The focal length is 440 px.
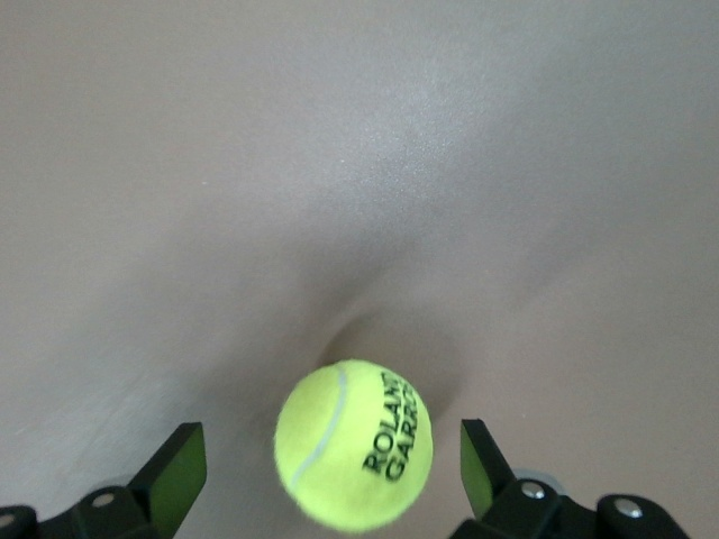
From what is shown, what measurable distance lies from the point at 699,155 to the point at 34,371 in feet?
1.163

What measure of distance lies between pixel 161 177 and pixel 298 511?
18.4 cm

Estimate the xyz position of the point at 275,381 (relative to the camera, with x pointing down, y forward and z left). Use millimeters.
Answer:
(56, 220, 44)

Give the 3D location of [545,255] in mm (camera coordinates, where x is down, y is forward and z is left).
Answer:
(-8, 224, -95)

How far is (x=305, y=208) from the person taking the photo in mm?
213

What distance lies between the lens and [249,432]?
222mm

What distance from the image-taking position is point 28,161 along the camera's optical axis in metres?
0.202

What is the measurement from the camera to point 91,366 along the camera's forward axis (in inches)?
8.39

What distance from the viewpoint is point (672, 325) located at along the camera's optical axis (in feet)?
0.762

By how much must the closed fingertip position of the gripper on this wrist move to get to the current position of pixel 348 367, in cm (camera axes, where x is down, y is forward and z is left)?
(-1.8, 2.7, -0.5)

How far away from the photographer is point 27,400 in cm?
21.3

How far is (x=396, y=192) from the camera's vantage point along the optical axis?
0.706ft

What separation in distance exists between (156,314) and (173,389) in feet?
0.126

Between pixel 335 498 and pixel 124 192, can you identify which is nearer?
pixel 335 498

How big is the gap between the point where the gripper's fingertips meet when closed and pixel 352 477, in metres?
0.020

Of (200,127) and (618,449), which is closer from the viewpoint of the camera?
(200,127)

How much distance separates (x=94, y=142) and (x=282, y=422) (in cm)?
15.7

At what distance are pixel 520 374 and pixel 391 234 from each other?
0.101 metres

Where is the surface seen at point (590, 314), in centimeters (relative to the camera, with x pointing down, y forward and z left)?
(2.3, 22.8, -12.1)

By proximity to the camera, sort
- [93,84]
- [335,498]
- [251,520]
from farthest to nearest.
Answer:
1. [251,520]
2. [93,84]
3. [335,498]

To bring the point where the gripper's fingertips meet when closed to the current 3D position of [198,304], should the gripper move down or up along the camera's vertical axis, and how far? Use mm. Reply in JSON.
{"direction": "up", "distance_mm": 43}

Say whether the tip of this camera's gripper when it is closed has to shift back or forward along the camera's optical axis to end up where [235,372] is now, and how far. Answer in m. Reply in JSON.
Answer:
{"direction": "forward", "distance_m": 0.055}

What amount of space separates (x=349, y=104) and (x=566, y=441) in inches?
8.29

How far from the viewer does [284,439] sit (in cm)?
18.2

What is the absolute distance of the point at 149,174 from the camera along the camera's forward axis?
0.207 meters

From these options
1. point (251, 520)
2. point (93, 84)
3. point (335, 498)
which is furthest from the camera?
point (251, 520)
